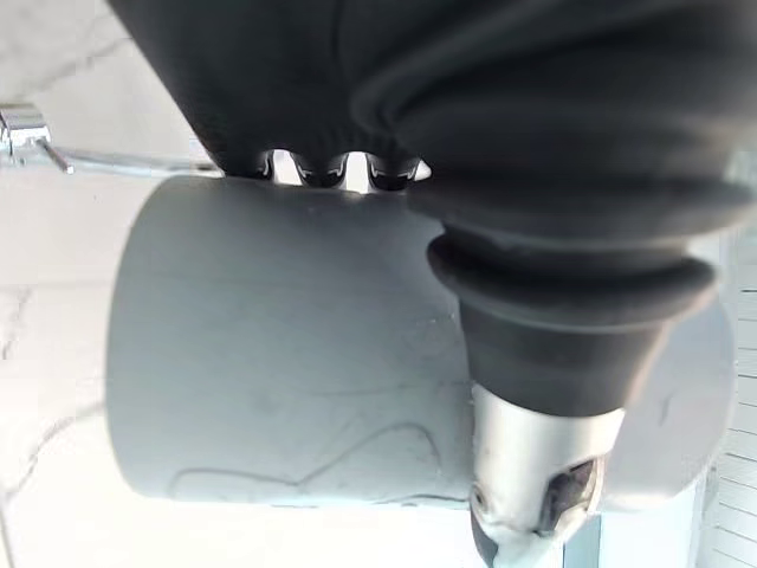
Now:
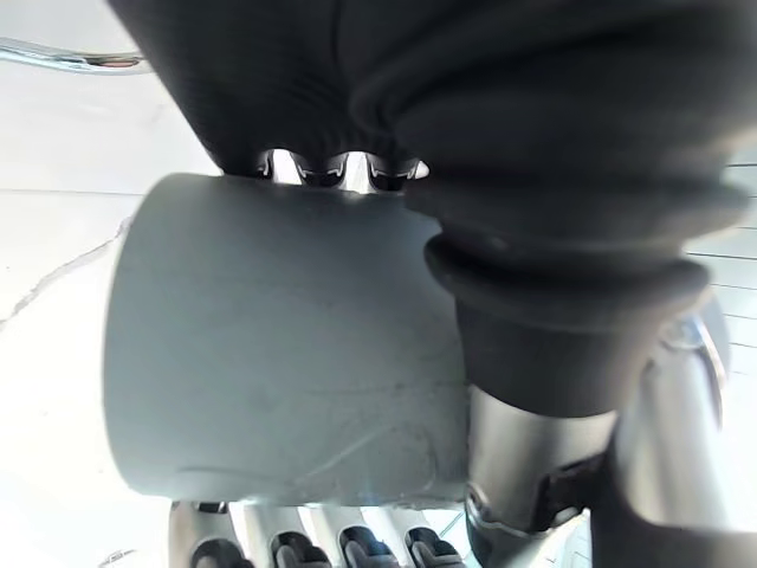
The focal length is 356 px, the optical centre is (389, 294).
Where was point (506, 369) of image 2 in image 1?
on the gripper
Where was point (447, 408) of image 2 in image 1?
moved
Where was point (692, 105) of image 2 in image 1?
on the gripper
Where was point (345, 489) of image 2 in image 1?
moved
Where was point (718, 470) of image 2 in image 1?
out of view
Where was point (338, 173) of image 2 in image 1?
on the gripper
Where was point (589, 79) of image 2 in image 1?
on the gripper
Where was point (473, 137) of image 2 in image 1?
on the gripper
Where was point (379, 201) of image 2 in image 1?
on the gripper
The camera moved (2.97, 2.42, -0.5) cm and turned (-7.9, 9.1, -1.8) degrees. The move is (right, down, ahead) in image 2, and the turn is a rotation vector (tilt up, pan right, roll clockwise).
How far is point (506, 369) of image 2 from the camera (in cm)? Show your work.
Match in image 1: it moves with the camera, so can't triangulate
Estimated depth: about 6.5 cm
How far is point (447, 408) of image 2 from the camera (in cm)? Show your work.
Match in image 1: it moved, so can't triangulate
Estimated depth: about 8.2 cm
